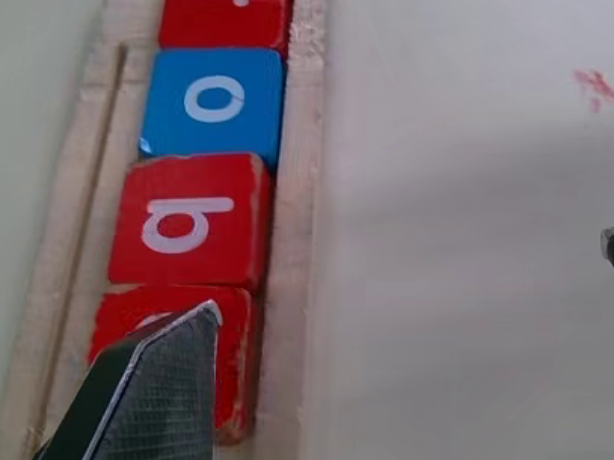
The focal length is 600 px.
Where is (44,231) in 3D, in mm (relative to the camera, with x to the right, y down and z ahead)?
(-60, 0, 142)

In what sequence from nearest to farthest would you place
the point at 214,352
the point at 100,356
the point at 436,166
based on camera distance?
the point at 100,356, the point at 214,352, the point at 436,166

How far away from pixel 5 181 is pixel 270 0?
7.9cm

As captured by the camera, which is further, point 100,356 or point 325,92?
point 325,92

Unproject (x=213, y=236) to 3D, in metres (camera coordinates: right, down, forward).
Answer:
(-0.019, 0.001, 0.125)

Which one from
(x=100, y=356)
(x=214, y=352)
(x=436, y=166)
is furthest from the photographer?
(x=436, y=166)

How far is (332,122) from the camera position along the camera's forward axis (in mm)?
149

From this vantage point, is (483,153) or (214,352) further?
(483,153)

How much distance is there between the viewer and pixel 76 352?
0.126 m

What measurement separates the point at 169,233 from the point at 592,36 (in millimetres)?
124

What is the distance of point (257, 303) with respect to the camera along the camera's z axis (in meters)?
0.122

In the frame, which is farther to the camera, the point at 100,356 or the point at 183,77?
the point at 183,77

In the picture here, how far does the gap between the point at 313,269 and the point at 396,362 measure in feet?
0.087

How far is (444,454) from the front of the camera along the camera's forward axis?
0.115m

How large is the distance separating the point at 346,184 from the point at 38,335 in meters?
0.075

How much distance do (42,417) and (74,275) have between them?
0.031 m

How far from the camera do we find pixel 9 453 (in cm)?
11.9

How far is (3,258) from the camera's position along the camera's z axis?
0.141 meters

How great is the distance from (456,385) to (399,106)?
7.1 cm

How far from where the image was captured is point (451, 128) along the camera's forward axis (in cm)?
14.8

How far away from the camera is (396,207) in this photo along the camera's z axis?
0.139 meters

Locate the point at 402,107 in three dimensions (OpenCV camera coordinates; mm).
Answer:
(24, -31, 151)

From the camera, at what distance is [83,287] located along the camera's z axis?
0.436 feet
